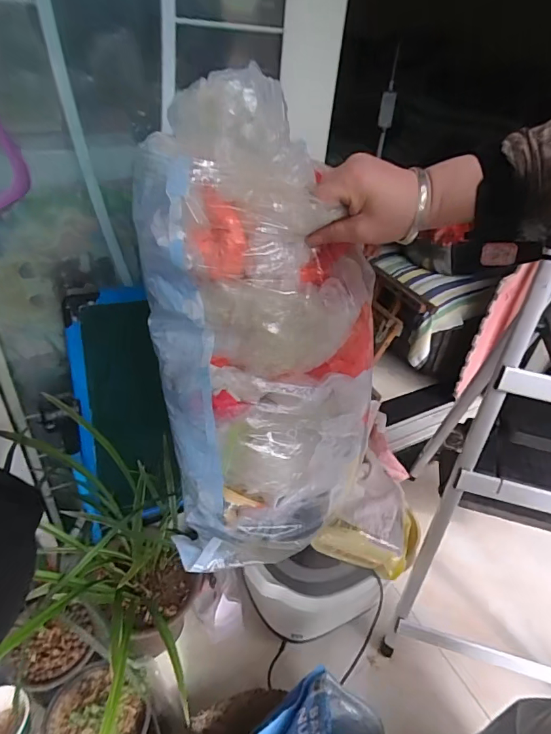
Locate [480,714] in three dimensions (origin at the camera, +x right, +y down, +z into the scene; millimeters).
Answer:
(418, 707, 909)

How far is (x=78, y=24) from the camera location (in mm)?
653

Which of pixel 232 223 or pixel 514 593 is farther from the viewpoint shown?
pixel 514 593

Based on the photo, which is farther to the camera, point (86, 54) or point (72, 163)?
point (86, 54)

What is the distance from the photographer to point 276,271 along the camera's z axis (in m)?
0.400

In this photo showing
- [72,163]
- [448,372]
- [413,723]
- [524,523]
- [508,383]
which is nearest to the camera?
[72,163]

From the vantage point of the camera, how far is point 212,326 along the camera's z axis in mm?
431

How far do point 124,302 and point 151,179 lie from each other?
286 millimetres

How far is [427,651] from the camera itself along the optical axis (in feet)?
3.190

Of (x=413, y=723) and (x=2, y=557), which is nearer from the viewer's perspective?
(x=2, y=557)

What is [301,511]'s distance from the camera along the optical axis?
496 millimetres

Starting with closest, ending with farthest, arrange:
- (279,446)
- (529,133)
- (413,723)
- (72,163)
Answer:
(529,133)
(279,446)
(72,163)
(413,723)

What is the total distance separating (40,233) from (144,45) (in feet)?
1.055

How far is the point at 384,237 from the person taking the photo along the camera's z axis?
0.393 m

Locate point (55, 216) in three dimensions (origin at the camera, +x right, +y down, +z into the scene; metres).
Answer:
(-0.313, -0.215, 0.635)

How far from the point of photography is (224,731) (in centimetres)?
76.4

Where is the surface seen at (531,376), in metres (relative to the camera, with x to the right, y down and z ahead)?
(0.367, 0.014, 0.641)

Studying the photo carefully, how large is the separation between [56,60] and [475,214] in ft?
1.655

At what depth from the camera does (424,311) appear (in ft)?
4.713

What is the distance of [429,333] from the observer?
1495mm

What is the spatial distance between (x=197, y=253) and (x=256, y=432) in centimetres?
18.6

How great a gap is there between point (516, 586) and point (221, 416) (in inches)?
40.82

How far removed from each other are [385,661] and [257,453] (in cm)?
78.4
